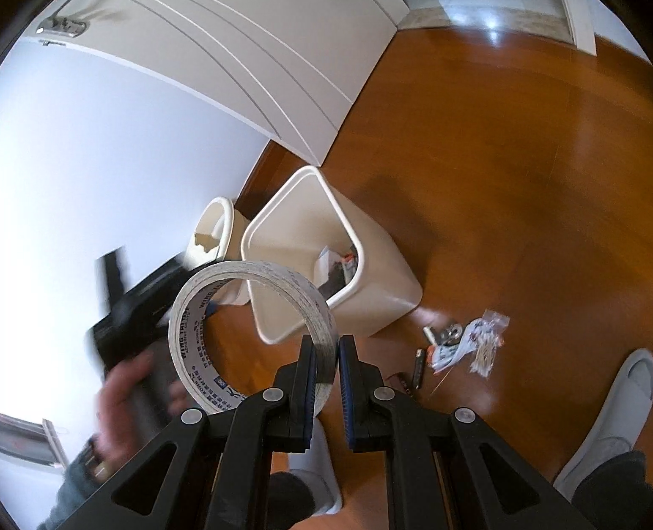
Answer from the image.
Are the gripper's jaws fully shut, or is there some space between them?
The gripper is partly open, with a narrow gap between its jaws.
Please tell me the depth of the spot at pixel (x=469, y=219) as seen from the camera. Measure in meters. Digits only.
0.484
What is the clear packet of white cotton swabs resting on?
It is lying on the brown wooden floor.
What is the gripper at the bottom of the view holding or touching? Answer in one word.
Tape
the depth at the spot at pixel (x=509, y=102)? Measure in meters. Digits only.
0.447
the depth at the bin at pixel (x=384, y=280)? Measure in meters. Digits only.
0.375
